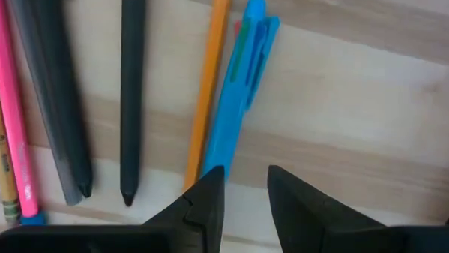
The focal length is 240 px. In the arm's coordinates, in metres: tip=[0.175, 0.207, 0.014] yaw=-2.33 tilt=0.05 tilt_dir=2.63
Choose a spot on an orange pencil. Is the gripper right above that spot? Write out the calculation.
Orange pencil: at (211, 68)
Going straight down, the gripper lands at: (242, 146)
Gap right in the picture ≈ -0.016 m
Gap up in the picture ≈ 0.043 m
Picture right, in the arm's axes = (cos(yaw), sin(yaw)) = (cos(-2.33), sin(-2.33)) = (-0.688, -0.725)
Picture up, in the arm's axes = (-sin(yaw), cos(yaw)) = (0.725, -0.688)
Move = gap right × picture right + gap up × picture up = -0.016 × (-0.688, -0.725) + 0.043 × (0.725, -0.688) = (0.042, -0.018) m
Target = tip + move = (0.175, 0.207) + (0.042, -0.018) = (0.217, 0.189) m
Distance to move = √(0.042² + (-0.018)²) = 0.046 m
Lined up (within 0.02 m)? 0.046 ≥ 0.02, so no
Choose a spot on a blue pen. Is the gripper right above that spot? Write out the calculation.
Blue pen: at (260, 26)
Going straight down, the gripper lands at: (242, 146)
Gap right in the picture ≈ 0.006 m
Gap up in the picture ≈ 0.062 m
Picture right, in the arm's axes = (cos(yaw), sin(yaw)) = (cos(-2.33), sin(-2.33)) = (-0.688, -0.725)
Picture up, in the arm's axes = (-sin(yaw), cos(yaw)) = (0.725, -0.688)
Move = gap right × picture right + gap up × picture up = 0.006 × (-0.688, -0.725) + 0.062 × (0.725, -0.688) = (0.041, -0.047) m
Target = tip + move = (0.175, 0.207) + (0.041, -0.047) = (0.216, 0.160) m
Distance to move = √(0.041² + (-0.047)²) = 0.062 m
Lined up (within 0.02 m)? 0.062 ≥ 0.02, so no
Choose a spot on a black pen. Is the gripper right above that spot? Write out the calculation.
Black pen: at (135, 57)
Going straight down, the gripper lands at: (242, 146)
Gap right in the picture ≈ -0.052 m
Gap up in the picture ≈ 0.049 m
Picture right, in the arm's axes = (cos(yaw), sin(yaw)) = (cos(-2.33), sin(-2.33)) = (-0.688, -0.725)
Picture up, in the arm's axes = (-sin(yaw), cos(yaw)) = (0.725, -0.688)
Move = gap right × picture right + gap up × picture up = -0.052 × (-0.688, -0.725) + 0.049 × (0.725, -0.688) = (0.071, 0.004) m
Target = tip + move = (0.175, 0.207) + (0.071, 0.004) = (0.246, 0.211) m
Distance to move = √(0.071² + 0.004²) = 0.071 m
Lined up (within 0.02 m)? 0.071 ≥ 0.02, so no
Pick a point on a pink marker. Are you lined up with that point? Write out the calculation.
Pink marker: at (5, 90)
Going straight down, the gripper lands at: (242, 146)
Gap right in the picture ≈ -0.117 m
Gap up in the picture ≈ 0.034 m
Picture right, in the arm's axes = (cos(yaw), sin(yaw)) = (cos(-2.33), sin(-2.33)) = (-0.688, -0.725)
Picture up, in the arm's axes = (-sin(yaw), cos(yaw)) = (0.725, -0.688)
Move = gap right × picture right + gap up × picture up = -0.117 × (-0.688, -0.725) + 0.034 × (0.725, -0.688) = (0.105, 0.061) m
Target = tip + move = (0.175, 0.207) + (0.105, 0.061) = (0.280, 0.268) m
Distance to move = √(0.105² + 0.061²) = 0.121 m
Lined up (within 0.02 m)? 0.121 ≥ 0.02, so no
